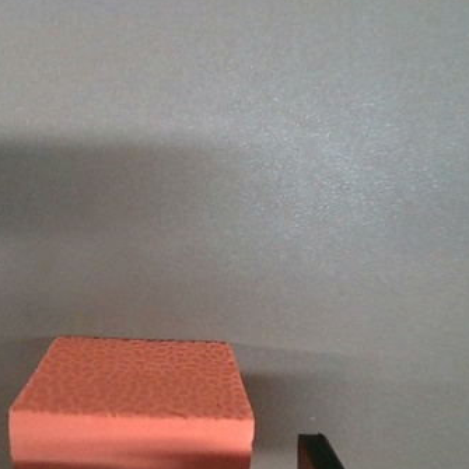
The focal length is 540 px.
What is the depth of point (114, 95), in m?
0.17
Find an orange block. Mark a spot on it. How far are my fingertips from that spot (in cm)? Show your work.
Where the fingertips would meet: at (139, 448), depth ≈ 16.4 cm
Orange block: at (133, 430), depth ≈ 13.0 cm
Ahead = object depth - fingertip depth = 13.0 - 16.4 = -3.4 cm
Right of the fingertips ≈ 0.1 cm
Down from the fingertips ≈ -1.7 cm
Straight-line distance = sqrt(ahead^2 + right^2 + down^2) = sqrt((-3.4)^2 + 0.1^2 + (-1.7)^2) = 3.8 cm
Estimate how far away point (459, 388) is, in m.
0.19
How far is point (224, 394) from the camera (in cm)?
14.4
